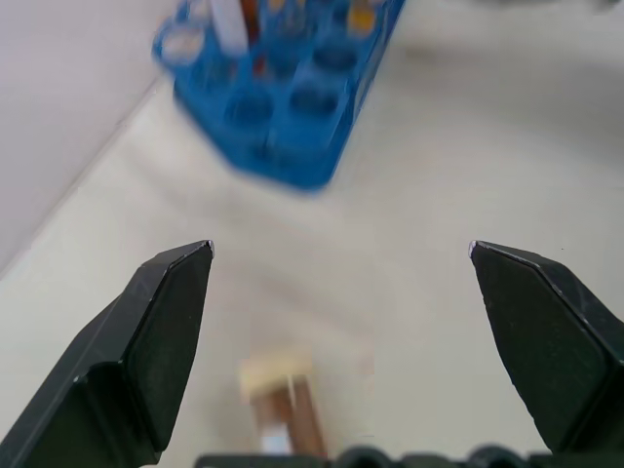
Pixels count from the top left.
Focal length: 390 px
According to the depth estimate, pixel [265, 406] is 18 centimetres from the camera.
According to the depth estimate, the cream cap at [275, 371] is 19 centimetres from the camera.
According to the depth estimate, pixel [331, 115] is 23 centimetres from the camera.
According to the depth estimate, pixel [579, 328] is 6 centimetres from the camera.
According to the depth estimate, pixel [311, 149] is 22 centimetres from the camera.
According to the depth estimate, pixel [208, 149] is 27 centimetres from the camera.
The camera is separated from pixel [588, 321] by 6 centimetres.
